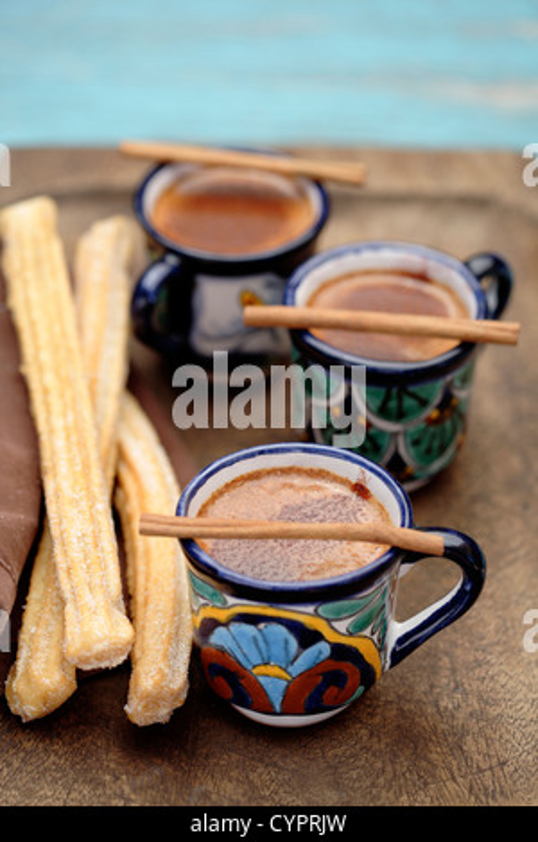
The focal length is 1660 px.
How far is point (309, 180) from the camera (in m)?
0.71
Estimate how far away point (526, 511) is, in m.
0.64
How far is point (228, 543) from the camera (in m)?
0.54
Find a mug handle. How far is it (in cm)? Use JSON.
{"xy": [445, 604], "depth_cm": 54.6}
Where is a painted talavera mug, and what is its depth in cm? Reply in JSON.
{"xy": [311, 617], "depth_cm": 51.5}
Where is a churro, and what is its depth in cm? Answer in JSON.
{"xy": [151, 572], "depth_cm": 58.3}
